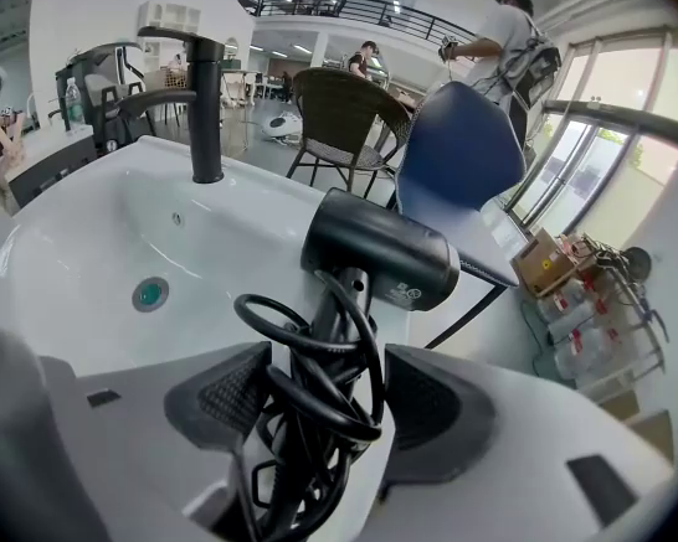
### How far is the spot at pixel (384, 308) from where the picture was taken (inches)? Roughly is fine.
7 in.

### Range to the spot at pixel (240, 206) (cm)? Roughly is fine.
Somewhere near 20 cm.

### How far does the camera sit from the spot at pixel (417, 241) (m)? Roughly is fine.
Close to 0.13 m.

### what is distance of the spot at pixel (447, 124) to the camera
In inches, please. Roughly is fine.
It's 18 in away.

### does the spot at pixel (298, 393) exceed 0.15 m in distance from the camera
No

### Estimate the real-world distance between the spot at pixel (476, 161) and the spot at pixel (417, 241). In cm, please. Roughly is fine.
They're about 67 cm apart.

